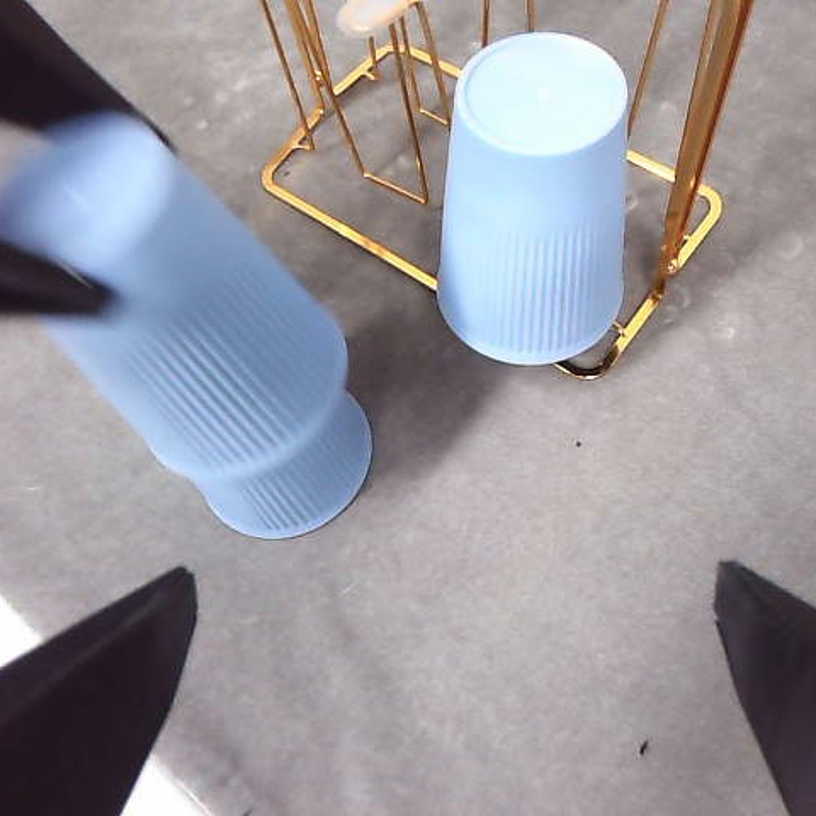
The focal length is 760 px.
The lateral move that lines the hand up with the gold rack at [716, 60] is 8.8 centimetres right.
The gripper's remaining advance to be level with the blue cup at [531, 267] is 14.9 centimetres.
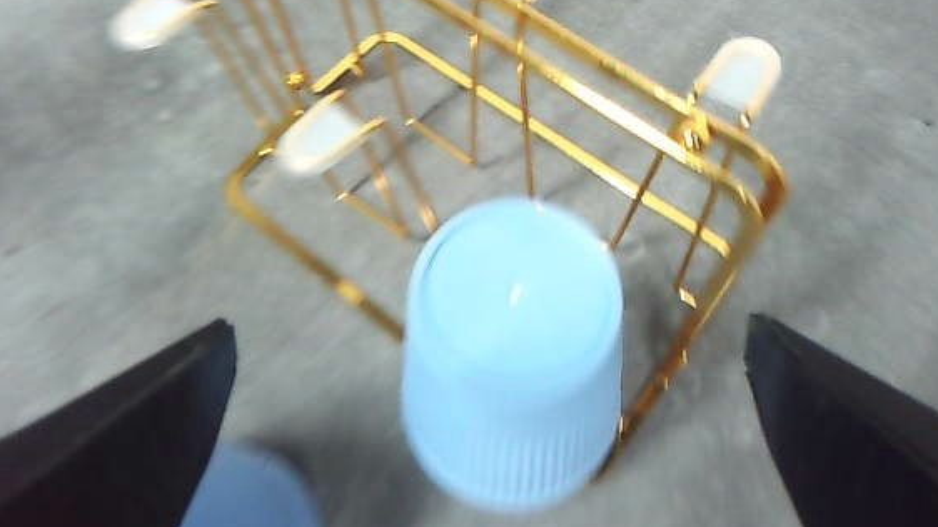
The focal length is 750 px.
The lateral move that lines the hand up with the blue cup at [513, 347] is 0.5 centimetres right.
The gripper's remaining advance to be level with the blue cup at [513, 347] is 5.5 centimetres.
